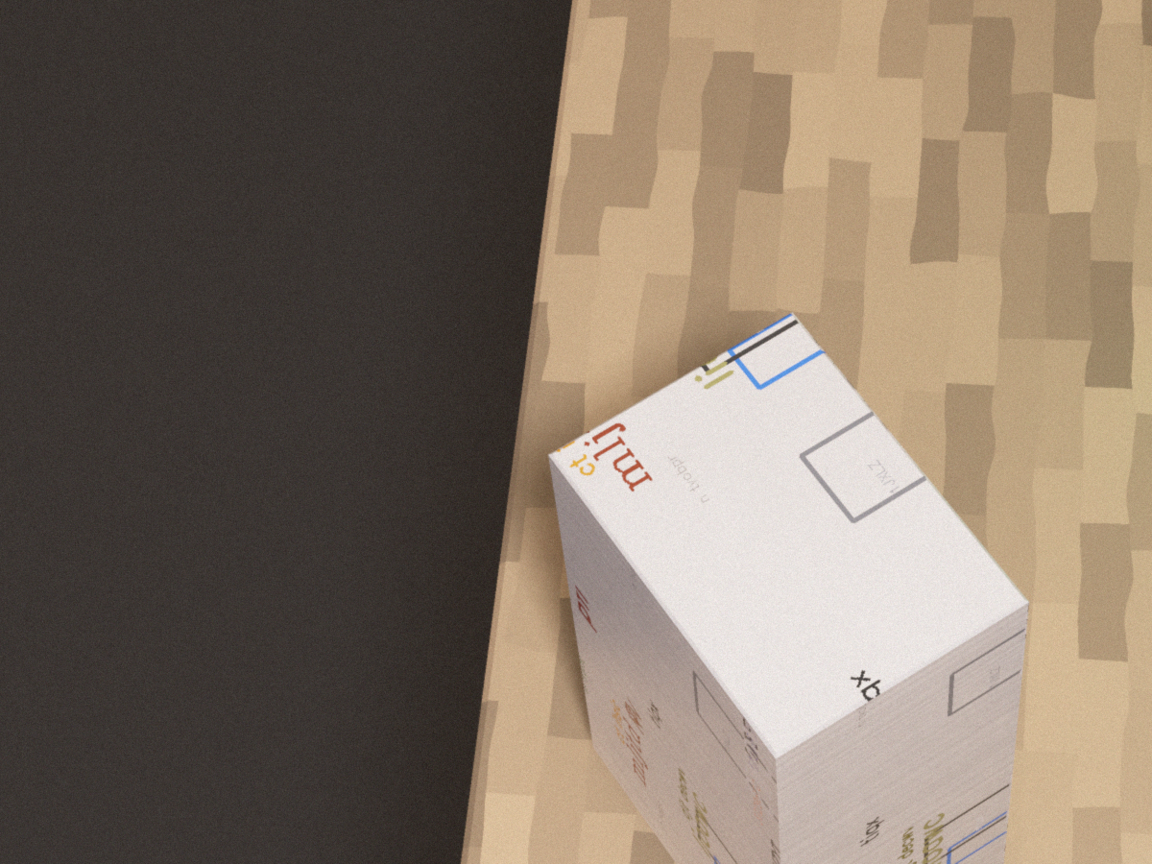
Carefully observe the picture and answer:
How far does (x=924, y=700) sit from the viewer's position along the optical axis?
0.769 metres

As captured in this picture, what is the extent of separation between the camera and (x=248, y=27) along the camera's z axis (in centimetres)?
192.0

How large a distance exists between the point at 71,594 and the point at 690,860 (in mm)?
902

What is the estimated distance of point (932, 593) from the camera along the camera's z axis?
762mm

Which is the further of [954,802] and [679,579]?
[954,802]

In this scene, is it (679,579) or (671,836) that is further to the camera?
(671,836)

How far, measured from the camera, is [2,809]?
1.681 meters

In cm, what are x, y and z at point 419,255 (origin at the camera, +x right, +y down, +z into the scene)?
(-8.5, -9.5, 183.3)

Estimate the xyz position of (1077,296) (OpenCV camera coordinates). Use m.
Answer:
(0.147, -0.040, 0.990)

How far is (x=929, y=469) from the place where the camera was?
964mm

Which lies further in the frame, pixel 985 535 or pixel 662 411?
pixel 985 535

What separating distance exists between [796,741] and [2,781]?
3.303 feet

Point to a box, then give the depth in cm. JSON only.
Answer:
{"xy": [788, 623], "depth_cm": 76.1}

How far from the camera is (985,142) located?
3.345ft

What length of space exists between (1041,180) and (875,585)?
280 millimetres

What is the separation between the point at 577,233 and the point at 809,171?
73 mm

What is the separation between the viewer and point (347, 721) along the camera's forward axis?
1693mm

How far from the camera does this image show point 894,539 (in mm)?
770
